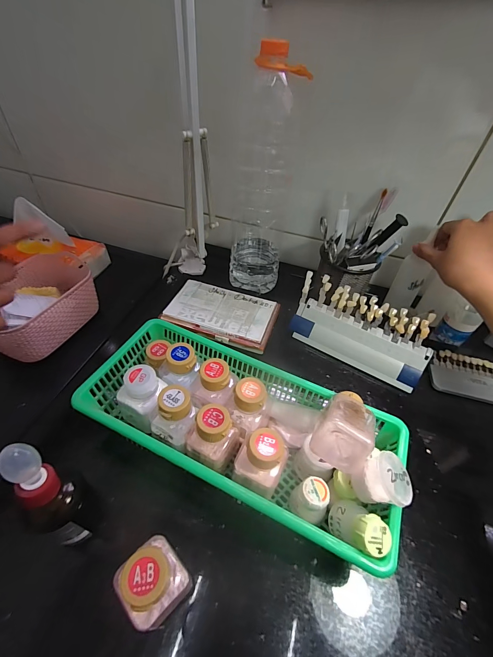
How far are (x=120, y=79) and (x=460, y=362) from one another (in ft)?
3.066

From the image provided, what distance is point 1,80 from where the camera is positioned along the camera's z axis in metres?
0.550

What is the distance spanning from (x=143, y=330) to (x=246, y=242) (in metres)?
0.267

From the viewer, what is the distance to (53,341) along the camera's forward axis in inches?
17.79

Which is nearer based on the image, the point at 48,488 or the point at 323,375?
the point at 48,488

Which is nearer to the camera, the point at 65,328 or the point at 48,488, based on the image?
the point at 48,488

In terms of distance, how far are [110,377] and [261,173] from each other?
0.322 meters

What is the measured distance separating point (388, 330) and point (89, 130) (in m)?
0.819

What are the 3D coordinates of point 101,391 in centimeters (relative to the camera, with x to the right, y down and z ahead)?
(-15.0, 6.5, 31.0)

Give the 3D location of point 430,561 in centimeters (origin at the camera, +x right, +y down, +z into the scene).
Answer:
(16.1, 20.4, 26.3)

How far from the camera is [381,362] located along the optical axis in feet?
1.278

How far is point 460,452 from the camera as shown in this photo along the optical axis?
1.075 ft

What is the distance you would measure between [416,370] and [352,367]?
7.5 cm

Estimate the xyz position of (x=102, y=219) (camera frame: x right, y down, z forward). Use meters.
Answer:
(-0.367, -0.277, 0.764)

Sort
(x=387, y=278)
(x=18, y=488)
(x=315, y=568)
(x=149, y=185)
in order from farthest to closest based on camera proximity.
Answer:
(x=149, y=185)
(x=387, y=278)
(x=315, y=568)
(x=18, y=488)

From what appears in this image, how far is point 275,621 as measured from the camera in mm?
229

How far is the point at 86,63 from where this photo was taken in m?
0.663

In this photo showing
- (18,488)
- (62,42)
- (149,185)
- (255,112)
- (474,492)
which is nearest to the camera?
(18,488)

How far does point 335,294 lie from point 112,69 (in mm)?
767

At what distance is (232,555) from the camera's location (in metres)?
0.255

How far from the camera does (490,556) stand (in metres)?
0.264

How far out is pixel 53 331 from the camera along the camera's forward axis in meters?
0.445
